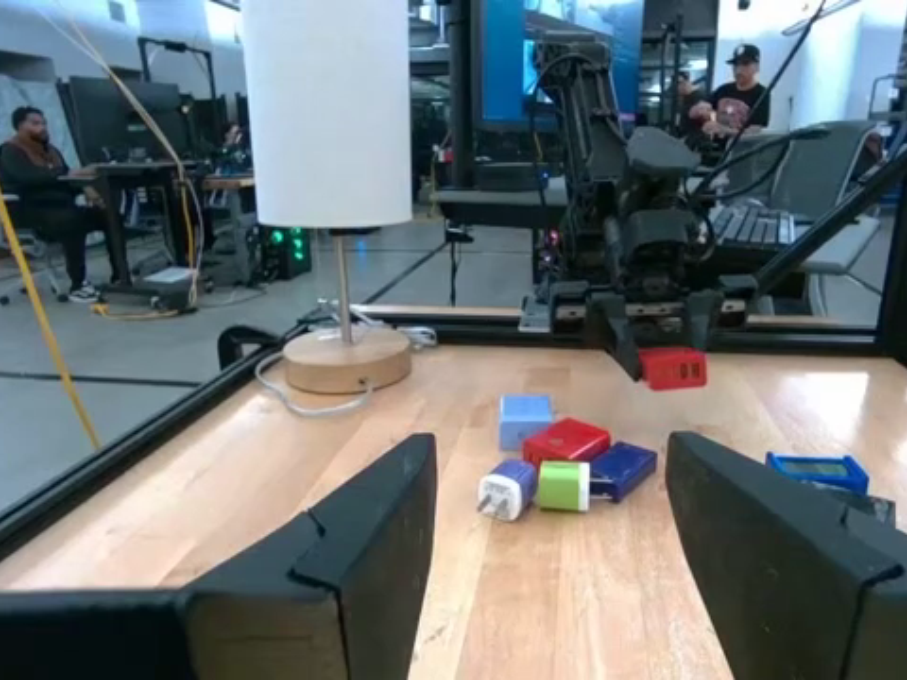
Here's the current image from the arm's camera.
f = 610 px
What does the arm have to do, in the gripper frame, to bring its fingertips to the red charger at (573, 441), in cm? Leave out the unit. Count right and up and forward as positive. [5.0, -17.1, 31.7]
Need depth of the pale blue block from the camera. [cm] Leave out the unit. 51.2
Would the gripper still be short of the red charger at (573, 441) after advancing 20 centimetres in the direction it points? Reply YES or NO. YES
